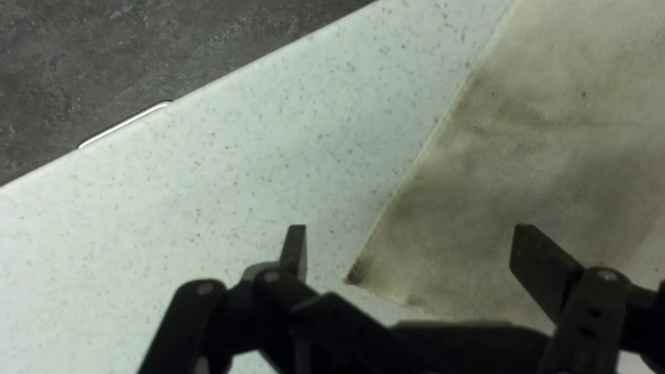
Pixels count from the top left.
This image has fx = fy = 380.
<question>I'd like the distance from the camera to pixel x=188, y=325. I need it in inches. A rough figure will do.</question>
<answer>4 in</answer>
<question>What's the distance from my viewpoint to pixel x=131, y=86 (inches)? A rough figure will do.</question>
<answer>44 in</answer>
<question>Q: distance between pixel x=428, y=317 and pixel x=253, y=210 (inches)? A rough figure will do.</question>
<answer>5 in</answer>
